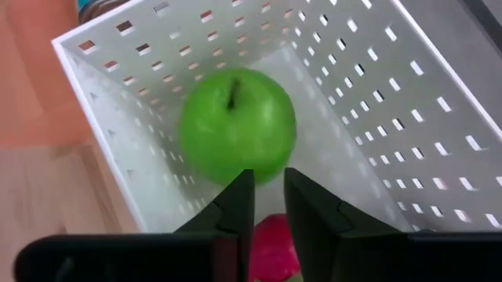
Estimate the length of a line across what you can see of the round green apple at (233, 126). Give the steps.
Real size ≈ 7.1 cm
Edges: (179, 127), (295, 125)
Apparent size = √((295 − 179)² + (127 − 125)²) = 116 px
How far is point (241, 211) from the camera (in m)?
0.069
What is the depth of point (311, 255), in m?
0.074
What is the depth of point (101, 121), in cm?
10.7
